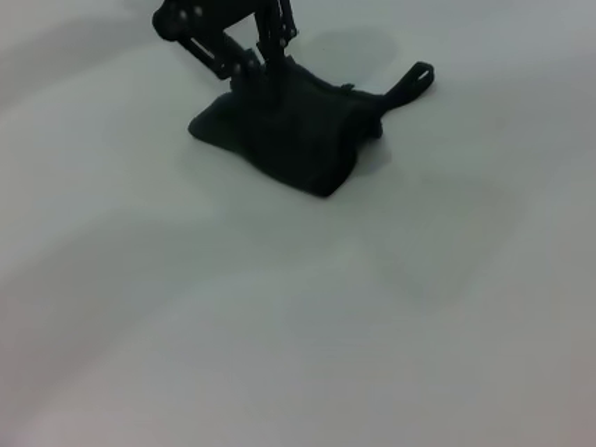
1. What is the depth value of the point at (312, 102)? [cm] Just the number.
45.7
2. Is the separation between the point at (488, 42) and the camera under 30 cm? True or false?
False
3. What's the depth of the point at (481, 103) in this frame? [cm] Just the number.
51.5
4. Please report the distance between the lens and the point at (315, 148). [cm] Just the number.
44.8
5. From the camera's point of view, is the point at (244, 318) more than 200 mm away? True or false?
True
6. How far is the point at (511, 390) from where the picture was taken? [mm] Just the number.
366
